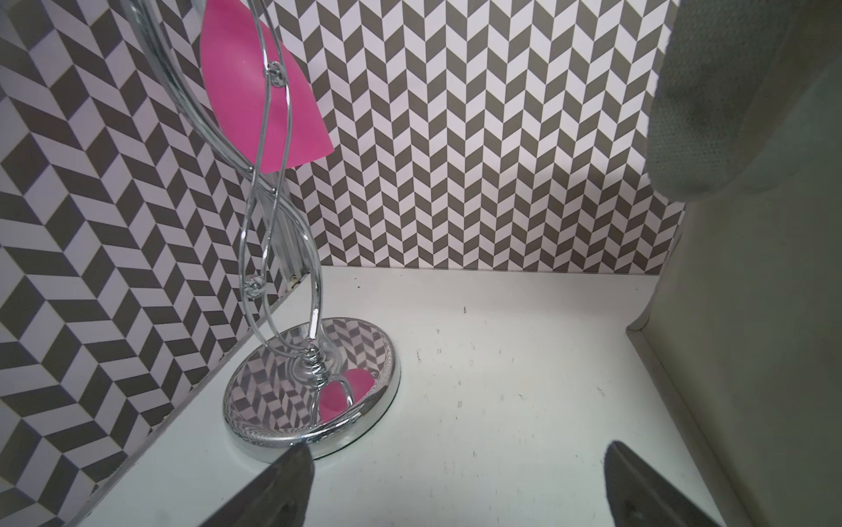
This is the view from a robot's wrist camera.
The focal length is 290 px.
How far ahead along the tool axis is the chrome stand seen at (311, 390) from the TCP?
Answer:
approximately 13.7 centimeters
Which side would I find the chrome stand on relative to my fingers, left or right?
Answer:
left
